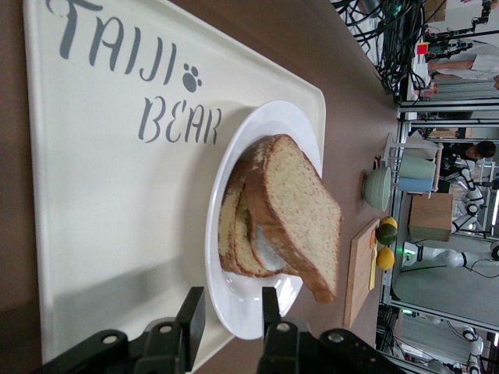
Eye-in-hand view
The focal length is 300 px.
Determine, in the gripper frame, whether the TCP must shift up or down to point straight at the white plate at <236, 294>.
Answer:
down
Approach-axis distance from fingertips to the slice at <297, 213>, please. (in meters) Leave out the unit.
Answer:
0.10
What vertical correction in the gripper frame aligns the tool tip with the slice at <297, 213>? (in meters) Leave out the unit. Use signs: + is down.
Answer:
-0.03
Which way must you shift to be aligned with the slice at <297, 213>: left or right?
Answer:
right
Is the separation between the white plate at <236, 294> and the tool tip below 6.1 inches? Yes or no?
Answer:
yes
